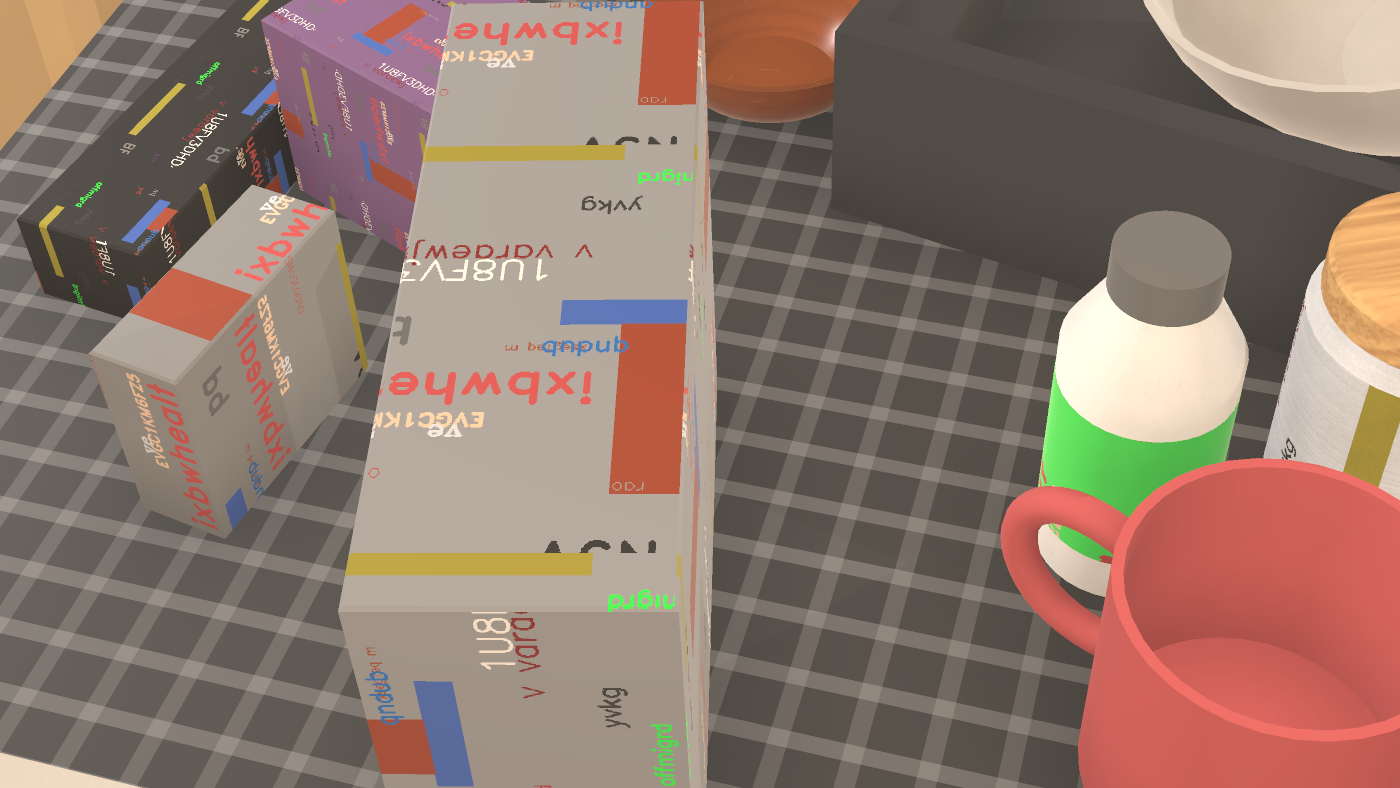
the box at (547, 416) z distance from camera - 16.8 inches
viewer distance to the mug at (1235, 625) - 21.7 inches
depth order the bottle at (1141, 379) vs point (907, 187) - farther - point (907, 187)
